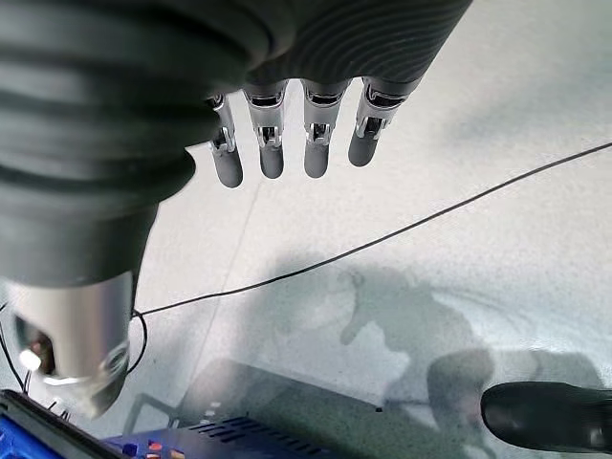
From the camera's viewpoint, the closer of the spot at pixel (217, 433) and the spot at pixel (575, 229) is the spot at pixel (217, 433).
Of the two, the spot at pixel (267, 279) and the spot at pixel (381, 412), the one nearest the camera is the spot at pixel (381, 412).
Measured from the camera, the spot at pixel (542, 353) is 39.3 cm away.
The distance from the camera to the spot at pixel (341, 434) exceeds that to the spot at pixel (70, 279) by 38.5 cm.
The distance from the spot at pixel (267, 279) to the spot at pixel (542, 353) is 41.7 cm.
